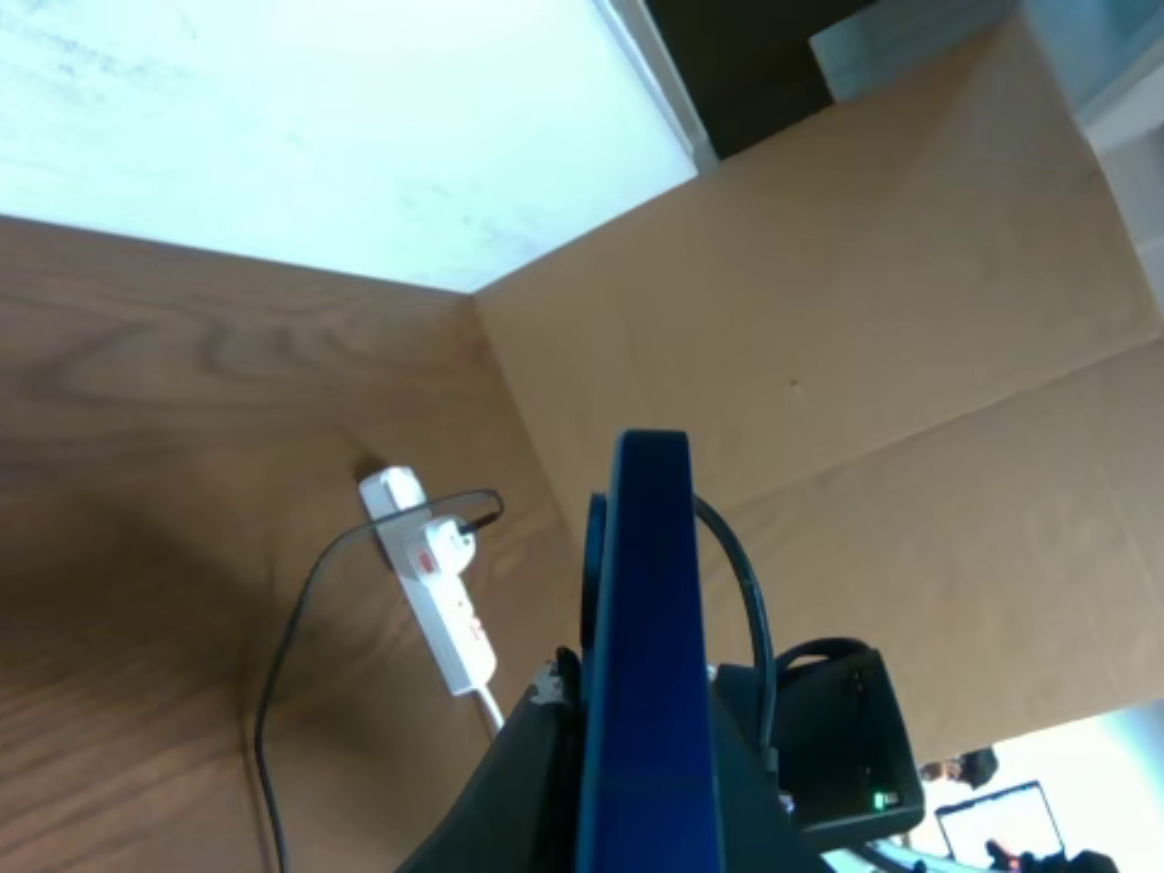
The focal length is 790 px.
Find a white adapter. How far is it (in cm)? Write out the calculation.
Position in the image: (432, 549)
Edge pixels: (395, 470), (491, 676)
Size in the image = √((491 − 395)² + (676 − 470)²) = 227 px
Actual size ≈ 20.3 cm
Distance = focal length × actual size ÷ size in the image = 790 × 20.3 ÷ 227 = 70.6 cm
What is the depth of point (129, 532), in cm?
45.3
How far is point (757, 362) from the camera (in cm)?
100.5
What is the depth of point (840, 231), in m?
0.952
